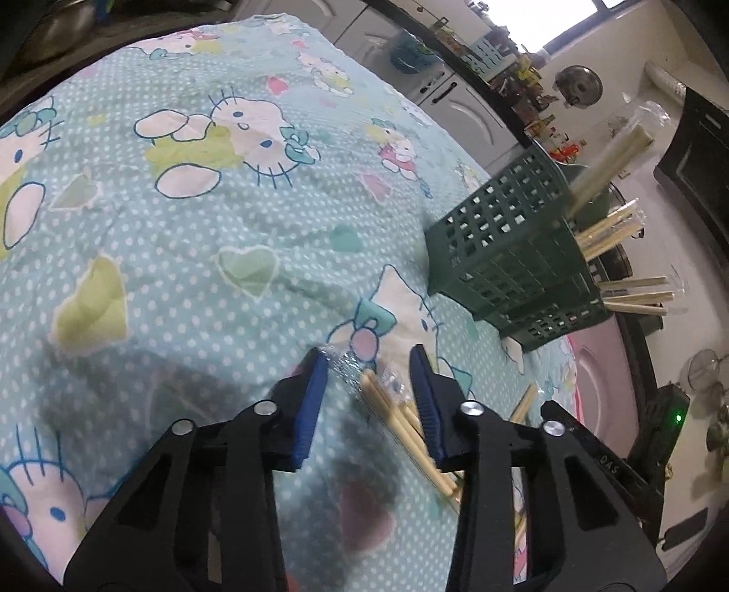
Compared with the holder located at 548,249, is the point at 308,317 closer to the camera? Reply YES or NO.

YES

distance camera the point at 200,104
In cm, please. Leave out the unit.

12.9

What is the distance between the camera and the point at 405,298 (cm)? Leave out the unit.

16.9

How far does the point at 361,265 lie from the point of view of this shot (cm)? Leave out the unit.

15.7

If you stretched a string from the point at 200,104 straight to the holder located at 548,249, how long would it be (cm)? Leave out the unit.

24.2

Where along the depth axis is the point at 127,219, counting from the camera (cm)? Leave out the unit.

8.2

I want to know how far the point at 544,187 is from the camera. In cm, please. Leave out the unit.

14.0

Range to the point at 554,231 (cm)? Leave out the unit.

13.7

